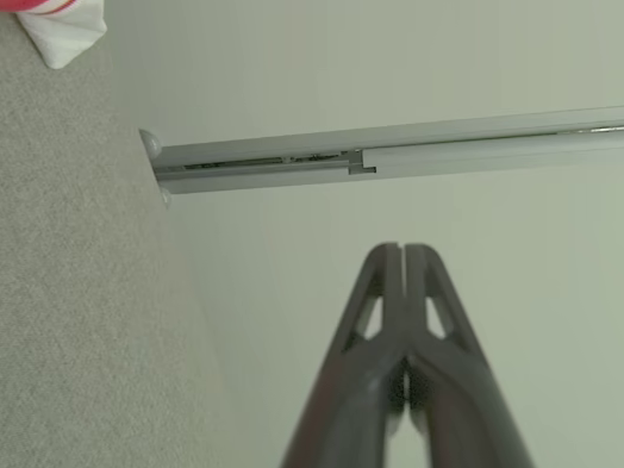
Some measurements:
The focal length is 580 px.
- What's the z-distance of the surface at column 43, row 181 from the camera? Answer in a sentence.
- The distance from the camera to the surface at column 43, row 181 is 10.8 in.
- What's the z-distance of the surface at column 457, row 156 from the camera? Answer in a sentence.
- The distance from the camera to the surface at column 457, row 156 is 27.7 in.
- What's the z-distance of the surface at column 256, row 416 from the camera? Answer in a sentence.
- The distance from the camera to the surface at column 256, row 416 is 37.7 in.
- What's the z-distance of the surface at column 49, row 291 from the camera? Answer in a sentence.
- The distance from the camera to the surface at column 49, row 291 is 10.5 in.
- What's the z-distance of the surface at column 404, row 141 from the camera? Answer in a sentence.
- The distance from the camera to the surface at column 404, row 141 is 28.0 in.
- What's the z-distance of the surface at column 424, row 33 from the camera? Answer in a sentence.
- The distance from the camera to the surface at column 424, row 33 is 25.2 in.
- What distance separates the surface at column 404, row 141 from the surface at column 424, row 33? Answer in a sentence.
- A straight line from the surface at column 404, row 141 to the surface at column 424, row 33 would be 5.2 in long.
